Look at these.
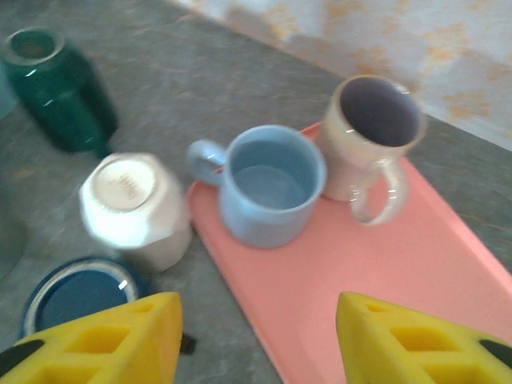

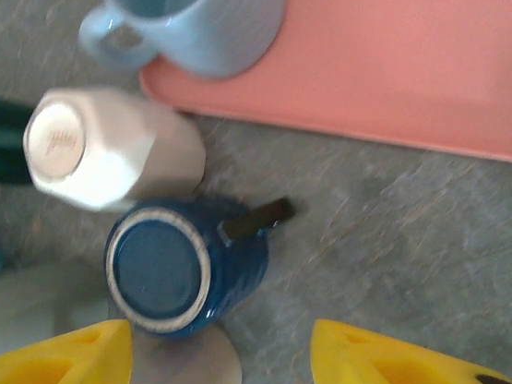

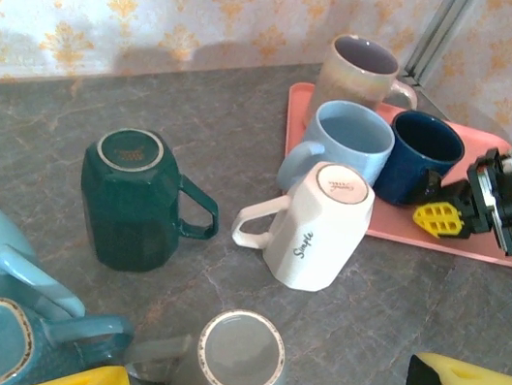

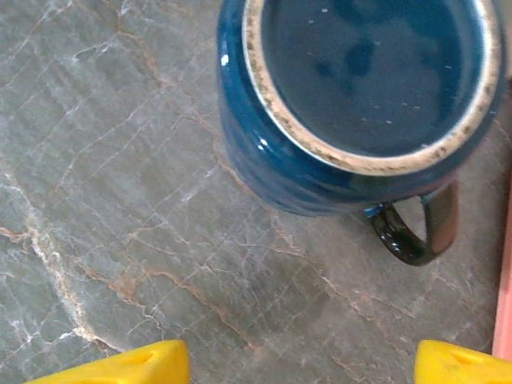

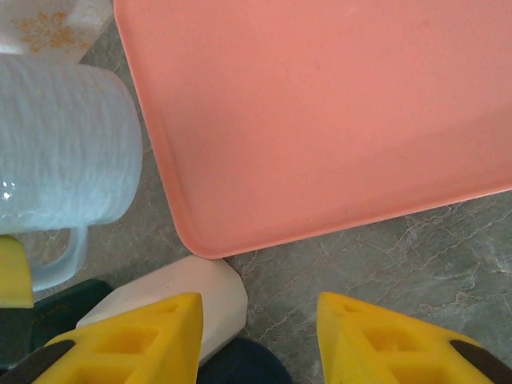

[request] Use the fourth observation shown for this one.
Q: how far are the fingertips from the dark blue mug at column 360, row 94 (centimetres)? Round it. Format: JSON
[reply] {"result_cm": 7}
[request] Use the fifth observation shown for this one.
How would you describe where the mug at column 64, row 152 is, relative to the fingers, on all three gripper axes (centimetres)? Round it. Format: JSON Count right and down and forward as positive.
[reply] {"right_cm": -10, "down_cm": -2, "forward_cm": 8}
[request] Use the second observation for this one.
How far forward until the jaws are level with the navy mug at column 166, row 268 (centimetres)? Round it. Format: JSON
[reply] {"result_cm": 10}
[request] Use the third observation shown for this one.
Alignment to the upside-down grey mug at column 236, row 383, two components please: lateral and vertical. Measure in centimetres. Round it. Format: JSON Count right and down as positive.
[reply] {"right_cm": -2, "down_cm": 10}
